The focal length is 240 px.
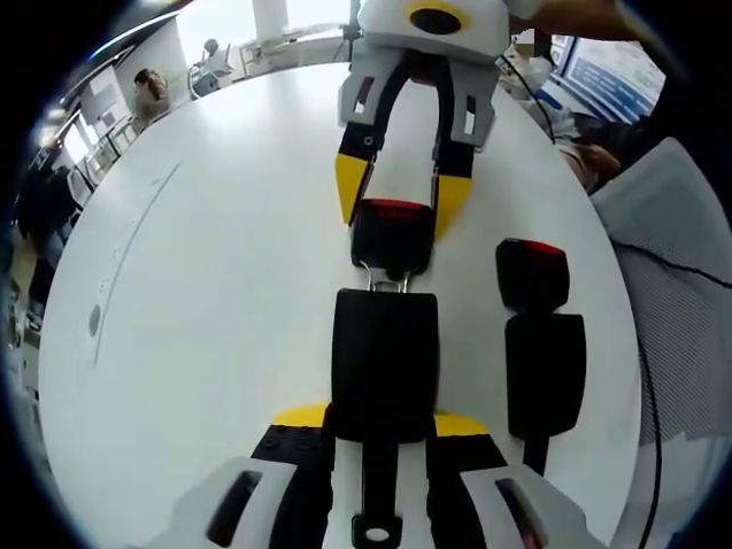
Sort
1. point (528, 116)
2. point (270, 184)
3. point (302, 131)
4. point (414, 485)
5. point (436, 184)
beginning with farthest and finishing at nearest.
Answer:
point (528, 116), point (302, 131), point (270, 184), point (436, 184), point (414, 485)

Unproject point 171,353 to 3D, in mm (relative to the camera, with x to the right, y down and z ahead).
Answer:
(-144, 54, 131)

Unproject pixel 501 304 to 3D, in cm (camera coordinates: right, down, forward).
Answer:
(9.0, 1.9, 14.4)

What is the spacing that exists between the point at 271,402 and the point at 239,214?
15.2 cm

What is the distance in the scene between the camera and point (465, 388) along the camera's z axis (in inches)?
4.77

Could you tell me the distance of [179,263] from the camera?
16.6cm

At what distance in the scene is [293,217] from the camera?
0.180 m

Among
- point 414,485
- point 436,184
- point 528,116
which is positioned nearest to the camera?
point 414,485

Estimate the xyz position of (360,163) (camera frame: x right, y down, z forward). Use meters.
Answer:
(-0.004, -0.072, 0.146)

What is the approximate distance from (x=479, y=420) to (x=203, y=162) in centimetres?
37.7

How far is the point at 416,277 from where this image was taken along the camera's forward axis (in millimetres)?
154

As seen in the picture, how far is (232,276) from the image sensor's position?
0.158m

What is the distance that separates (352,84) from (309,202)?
0.322 feet

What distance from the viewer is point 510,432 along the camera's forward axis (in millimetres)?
103

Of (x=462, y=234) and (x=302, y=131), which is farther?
(x=302, y=131)

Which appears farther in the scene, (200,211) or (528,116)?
(528,116)

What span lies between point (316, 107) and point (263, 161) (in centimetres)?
13.5

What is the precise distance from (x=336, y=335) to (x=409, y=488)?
9.8 cm

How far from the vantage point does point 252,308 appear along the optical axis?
0.481 ft

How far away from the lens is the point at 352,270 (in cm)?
15.7

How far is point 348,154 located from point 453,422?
0.159 metres

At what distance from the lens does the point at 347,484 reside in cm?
9.8

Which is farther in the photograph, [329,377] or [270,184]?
[270,184]
